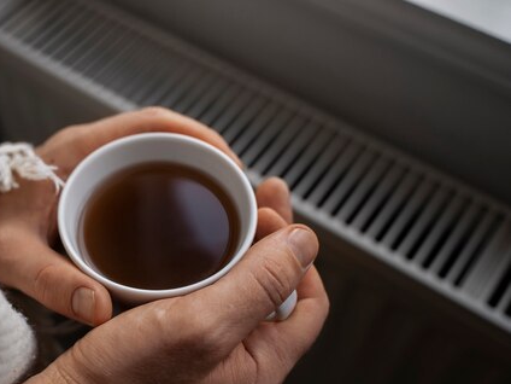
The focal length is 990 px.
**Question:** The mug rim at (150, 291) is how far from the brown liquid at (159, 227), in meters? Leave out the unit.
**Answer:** 0.073

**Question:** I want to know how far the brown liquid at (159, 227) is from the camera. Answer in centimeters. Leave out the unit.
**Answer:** 48.7

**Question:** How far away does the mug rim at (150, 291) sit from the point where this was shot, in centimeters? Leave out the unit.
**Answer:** 42.0

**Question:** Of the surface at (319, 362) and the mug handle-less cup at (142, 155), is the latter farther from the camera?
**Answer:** no

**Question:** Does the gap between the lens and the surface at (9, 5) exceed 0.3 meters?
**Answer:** yes

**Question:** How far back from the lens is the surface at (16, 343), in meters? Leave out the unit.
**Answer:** 0.409

